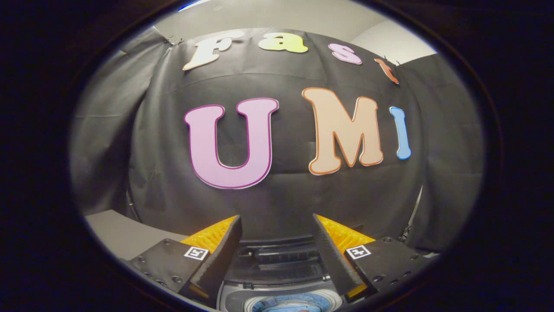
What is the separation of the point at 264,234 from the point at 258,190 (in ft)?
0.616

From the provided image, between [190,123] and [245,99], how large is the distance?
0.209 metres

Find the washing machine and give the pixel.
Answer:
[281,264]

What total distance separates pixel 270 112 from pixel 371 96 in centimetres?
44.9

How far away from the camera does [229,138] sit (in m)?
0.413

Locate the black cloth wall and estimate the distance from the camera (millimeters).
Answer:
(281,195), 430 millimeters

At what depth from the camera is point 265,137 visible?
41.2 cm

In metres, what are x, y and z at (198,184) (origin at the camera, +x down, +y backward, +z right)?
(0.085, -0.409, -0.270)

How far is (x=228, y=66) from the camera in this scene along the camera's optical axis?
1.297ft

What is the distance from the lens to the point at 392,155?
473mm

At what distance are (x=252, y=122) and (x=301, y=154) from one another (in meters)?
0.186

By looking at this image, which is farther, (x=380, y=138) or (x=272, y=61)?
(x=380, y=138)

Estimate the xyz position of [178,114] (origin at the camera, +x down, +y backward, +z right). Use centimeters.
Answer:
(-20.0, -39.2, -36.9)

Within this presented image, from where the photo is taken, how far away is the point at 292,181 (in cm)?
43.0

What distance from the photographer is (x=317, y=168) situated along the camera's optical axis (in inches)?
16.87

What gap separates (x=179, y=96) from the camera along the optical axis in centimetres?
38.7

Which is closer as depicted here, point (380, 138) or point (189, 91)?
point (189, 91)

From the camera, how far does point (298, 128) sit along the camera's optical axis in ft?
1.385

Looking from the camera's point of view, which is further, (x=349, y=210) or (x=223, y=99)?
(x=349, y=210)
